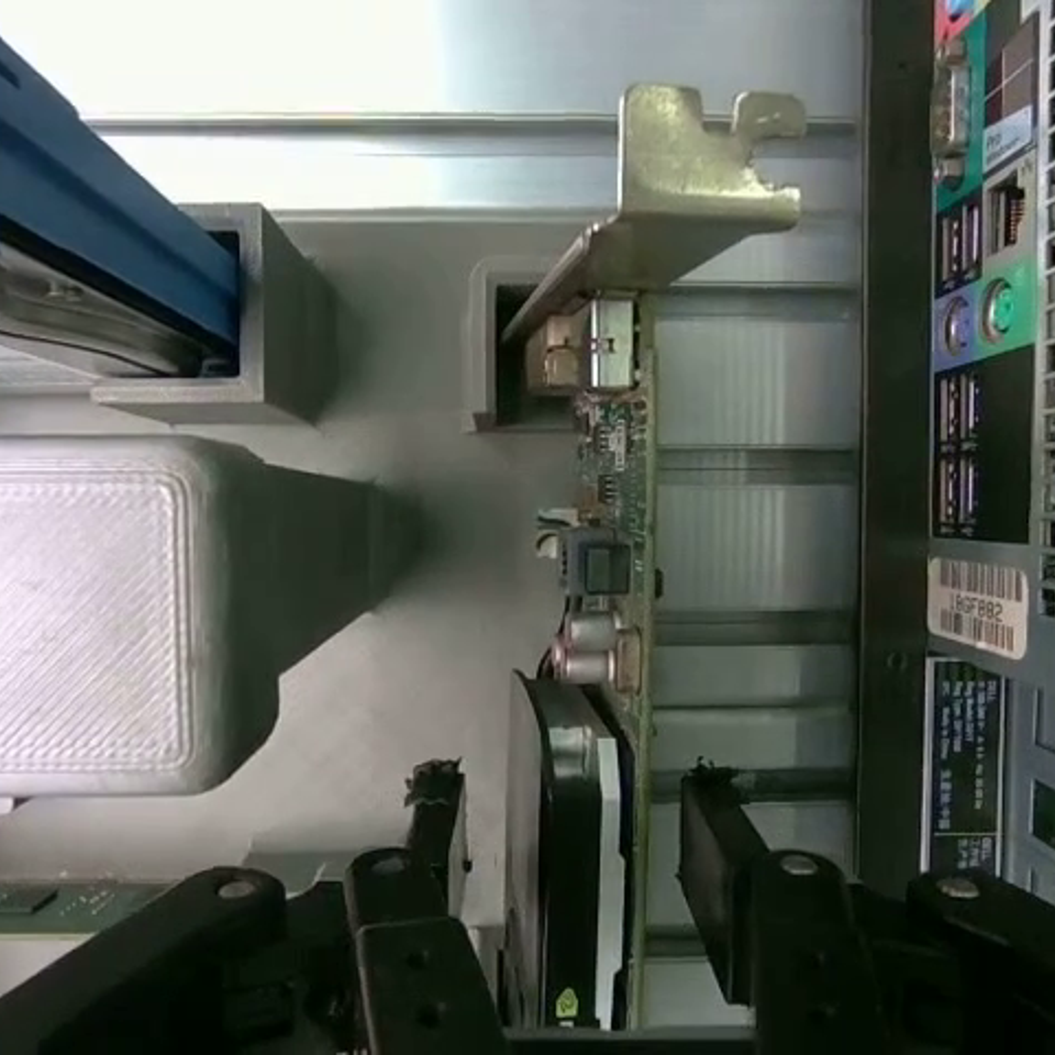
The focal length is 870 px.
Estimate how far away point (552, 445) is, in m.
0.208
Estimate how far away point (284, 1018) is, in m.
0.090
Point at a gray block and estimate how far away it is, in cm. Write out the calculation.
Pixel: (34, 596)
Edge pixels: (138, 436), (142, 794)
Size in pixels = √((142 - 138)² + (794 - 436)²) = 358 px
Actual size ≈ 2.8 cm
Depth = focal length · actual size / size in pixels = 870 · 2.8 / 358 = 6.8 cm
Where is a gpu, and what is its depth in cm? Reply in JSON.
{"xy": [609, 636], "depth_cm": 13.8}
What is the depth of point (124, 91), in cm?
20.6
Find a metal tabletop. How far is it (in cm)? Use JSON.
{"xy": [423, 56], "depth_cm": 20.6}
